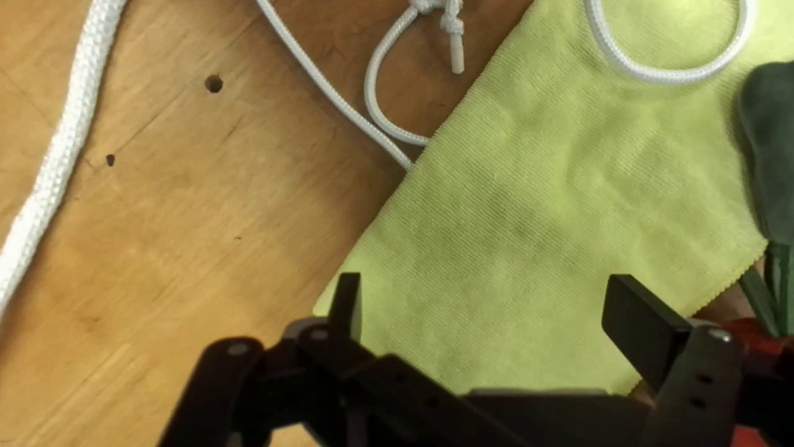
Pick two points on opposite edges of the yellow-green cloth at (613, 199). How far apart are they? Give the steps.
Physical size ≈ 15.9 cm
Endpoints: (469, 92), (729, 284)
Size in the image = √((729 − 469)² + (284 − 92)²) = 323 px
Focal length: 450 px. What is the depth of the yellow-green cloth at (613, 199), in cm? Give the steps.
Depth = focal length × physical size ÷ size in the image = 450 × 15.9 ÷ 323 = 22.2 cm
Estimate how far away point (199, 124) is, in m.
0.25
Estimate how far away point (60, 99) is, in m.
0.25
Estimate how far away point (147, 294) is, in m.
0.25
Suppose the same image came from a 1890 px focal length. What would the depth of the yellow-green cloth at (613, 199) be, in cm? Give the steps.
Depth = focal length × physical size ÷ size in the image = 1890 × 15.9 ÷ 323 = 93.0 cm
